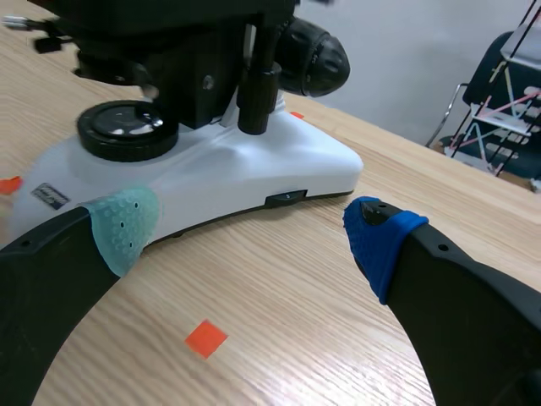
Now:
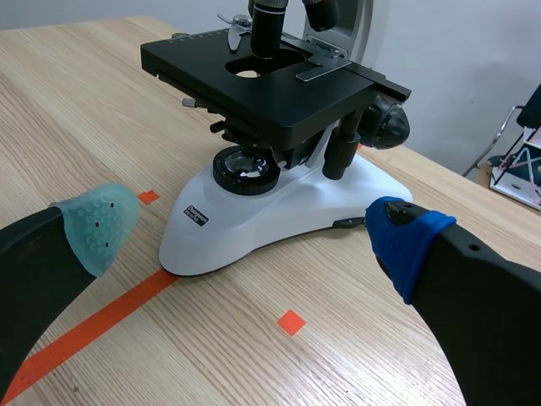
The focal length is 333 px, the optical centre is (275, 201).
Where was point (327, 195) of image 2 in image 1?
[254, 163]
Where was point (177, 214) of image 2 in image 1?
[22, 197]
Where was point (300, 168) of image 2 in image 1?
[212, 128]
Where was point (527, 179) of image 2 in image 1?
[478, 156]
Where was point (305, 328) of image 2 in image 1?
[227, 344]
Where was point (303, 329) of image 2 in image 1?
[224, 346]
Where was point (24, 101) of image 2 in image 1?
out of view
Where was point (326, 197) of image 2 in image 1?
[253, 165]
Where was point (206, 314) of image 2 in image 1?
[74, 341]
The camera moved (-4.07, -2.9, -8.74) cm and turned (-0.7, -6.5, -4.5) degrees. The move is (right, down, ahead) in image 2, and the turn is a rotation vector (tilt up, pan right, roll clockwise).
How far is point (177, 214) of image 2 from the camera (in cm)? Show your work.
Match in image 1: (22, 197)
Lens distortion: too large to triangulate
Depth by eye ~ 30.2 cm
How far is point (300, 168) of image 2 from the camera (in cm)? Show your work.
Match in image 1: (212, 128)
Lens distortion: small
With the camera's turn undone = (212, 128) rotated by (0.7, 6.5, 4.5) degrees = (256, 122)
Parallax in y = 122 - 168 = -46 px
Pixels from centre = 122 - 201 = -79 px
Depth = (focal length * move down - pixels from centre * move ahead) / parallax = (333 * (-2.9) - (-79) * (-8.74)) / (-46) = (-965.7 - 690.46) / (-46) = -1656.16 / (-46) = 36.0 cm
